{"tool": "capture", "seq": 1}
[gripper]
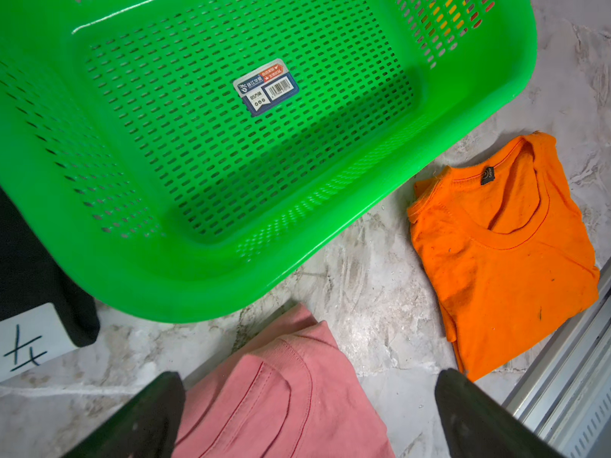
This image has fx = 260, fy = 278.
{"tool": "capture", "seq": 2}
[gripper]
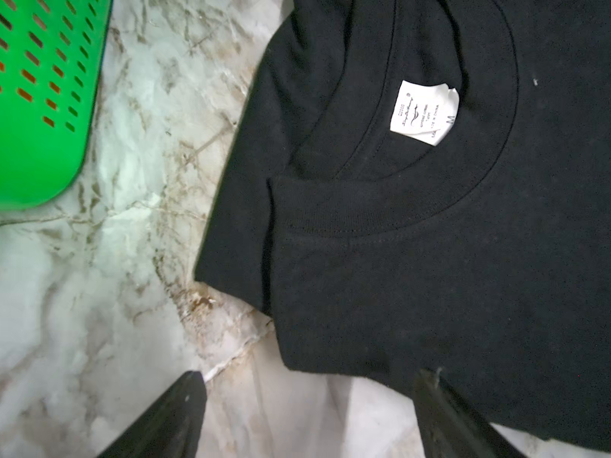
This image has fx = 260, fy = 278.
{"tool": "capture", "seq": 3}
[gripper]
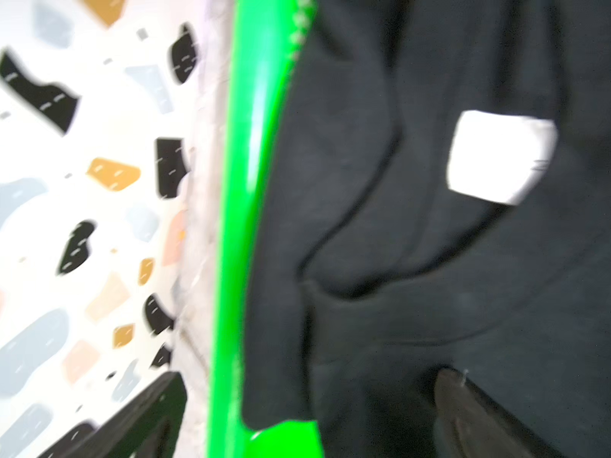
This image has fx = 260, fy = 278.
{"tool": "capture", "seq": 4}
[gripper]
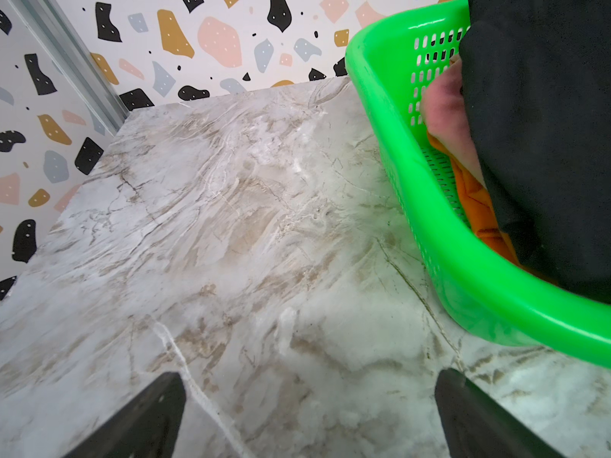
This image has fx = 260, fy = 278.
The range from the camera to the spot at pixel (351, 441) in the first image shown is 8.5 inches.
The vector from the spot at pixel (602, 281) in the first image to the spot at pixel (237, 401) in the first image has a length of 20.3 inches.
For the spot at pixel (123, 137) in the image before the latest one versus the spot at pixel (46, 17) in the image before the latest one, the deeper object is the spot at pixel (123, 137) in the image before the latest one.
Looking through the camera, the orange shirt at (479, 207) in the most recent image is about 7.1 inches away.
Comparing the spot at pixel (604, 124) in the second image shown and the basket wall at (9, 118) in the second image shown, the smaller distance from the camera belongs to the basket wall at (9, 118) in the second image shown.
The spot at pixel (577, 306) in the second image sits 4.8 inches from the camera.
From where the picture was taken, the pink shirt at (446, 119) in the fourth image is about 7.7 inches away.
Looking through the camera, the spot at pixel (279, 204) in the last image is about 9.6 inches away.
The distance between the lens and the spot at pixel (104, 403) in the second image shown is 5.2 inches.
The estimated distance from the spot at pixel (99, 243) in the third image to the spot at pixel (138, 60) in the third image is 5.7 inches.
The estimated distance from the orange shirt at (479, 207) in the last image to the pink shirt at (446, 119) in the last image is 2.7 inches.
